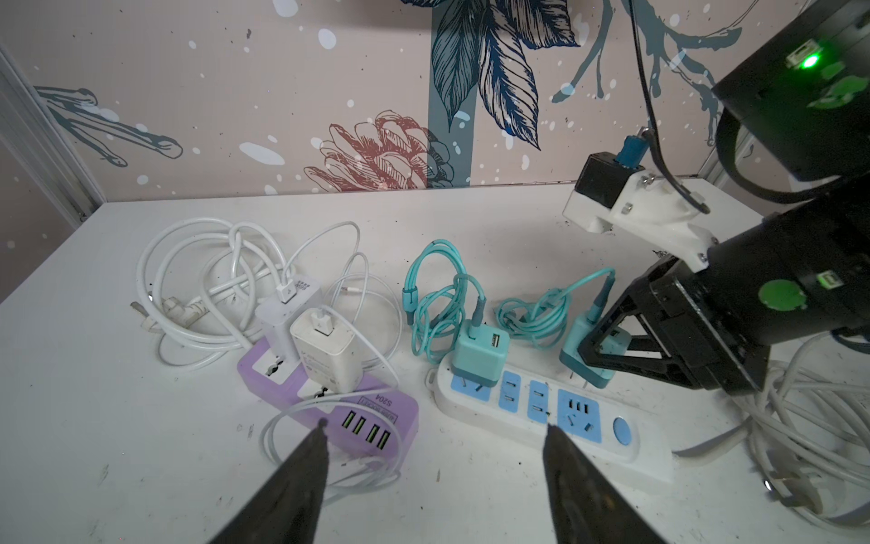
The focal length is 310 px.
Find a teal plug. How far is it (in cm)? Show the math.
Pixel: (481, 342)
Opposite edges: (471, 381), (489, 326)
Size in pixels = √((489 − 471)² + (381 − 326)²) = 58 px
Actual size ≈ 4.9 cm
Depth = focal length × actual size ÷ size in pixels = 310 × 4.9 ÷ 58 = 26.2 cm
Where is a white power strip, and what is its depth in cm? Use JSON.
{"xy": [614, 433], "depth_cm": 24.5}
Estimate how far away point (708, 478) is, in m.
0.252
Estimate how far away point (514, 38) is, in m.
0.481
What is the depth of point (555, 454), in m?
0.085
